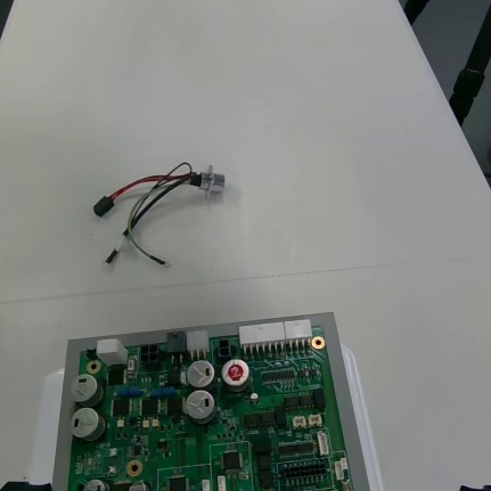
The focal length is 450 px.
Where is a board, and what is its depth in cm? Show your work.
Position in the image: (271, 464)
Edges: (69, 466), (342, 433)
Span in pixels = √((342 − 69)² + (466 − 433)²) = 275 px
Real span ≈ 17.1 cm
Distance = focal length × real span ÷ span in pixels = 450 × 17.1 ÷ 275 = 28.0 cm
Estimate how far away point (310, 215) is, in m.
0.560
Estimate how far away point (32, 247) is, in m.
0.548
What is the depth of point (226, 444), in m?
0.280
